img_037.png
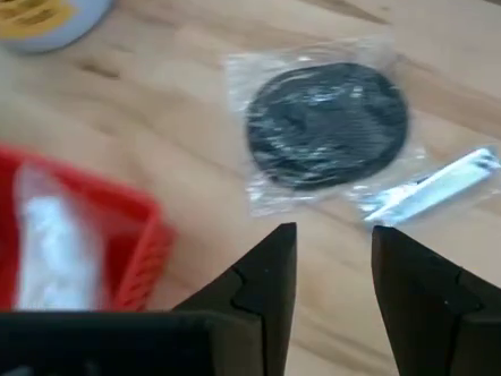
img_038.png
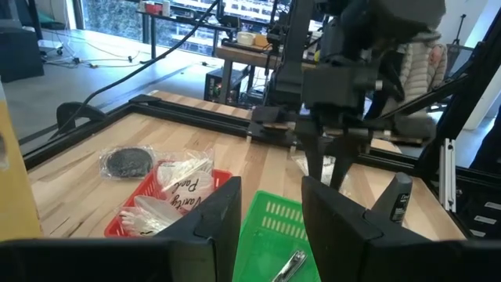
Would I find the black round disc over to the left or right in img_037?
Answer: right
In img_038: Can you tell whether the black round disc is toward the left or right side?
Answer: left
